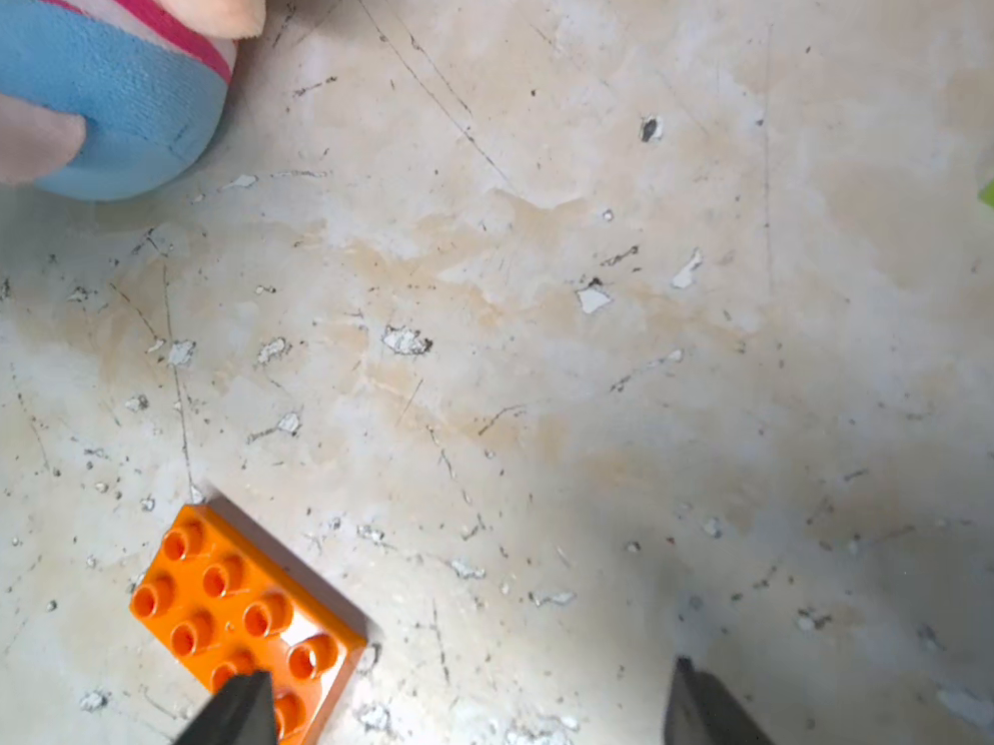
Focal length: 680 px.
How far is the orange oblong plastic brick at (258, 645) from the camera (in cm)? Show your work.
Actual size ≈ 6.3 cm
Edge pixels: (155, 557), (332, 708)
Size in pixels = √((332 - 155)² + (708 - 557)²) = 233 px
Distance from the camera = focal length × actual size / size in pixels = 680 × 6.3 / 233 = 18.4 cm
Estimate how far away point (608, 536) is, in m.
0.160
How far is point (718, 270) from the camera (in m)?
0.164
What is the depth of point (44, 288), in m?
0.238
